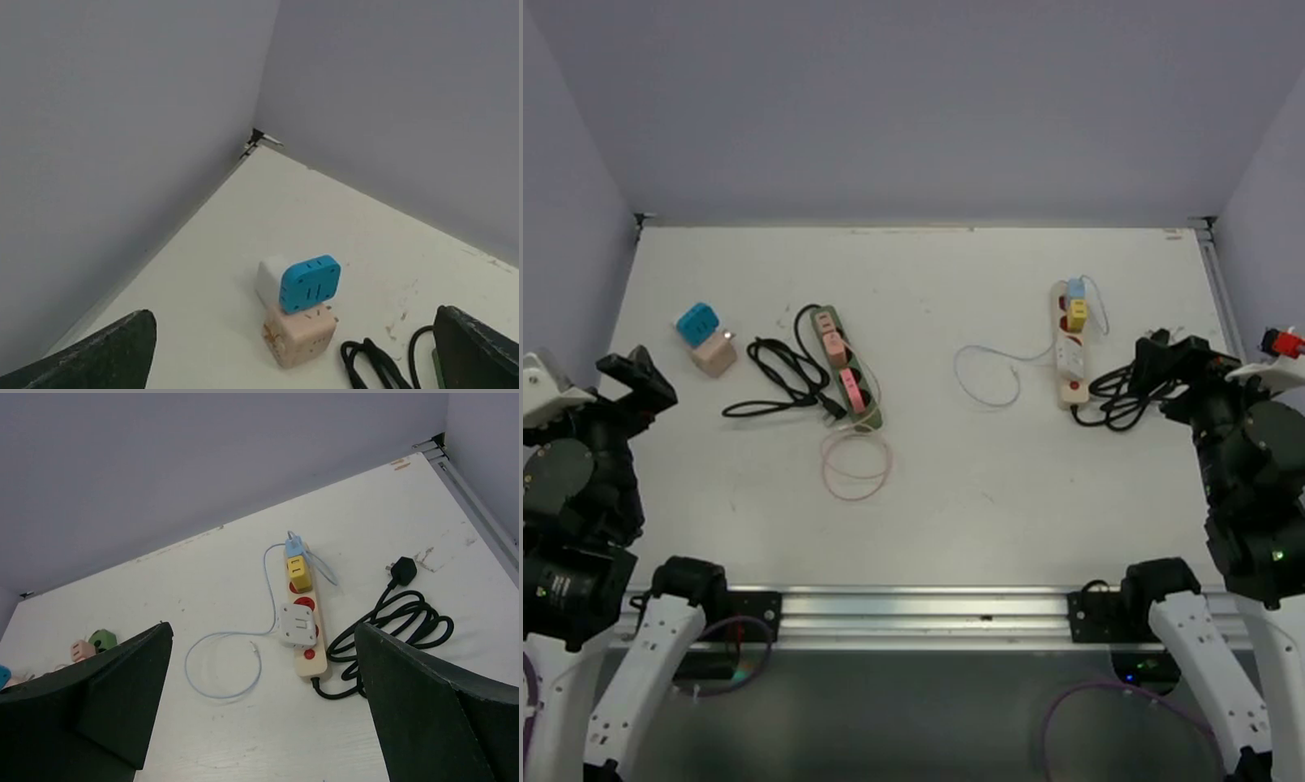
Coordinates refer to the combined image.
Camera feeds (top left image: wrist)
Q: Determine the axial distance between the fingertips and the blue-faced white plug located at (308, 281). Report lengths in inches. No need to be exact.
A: 8
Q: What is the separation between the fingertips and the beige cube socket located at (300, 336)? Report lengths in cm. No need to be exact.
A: 35
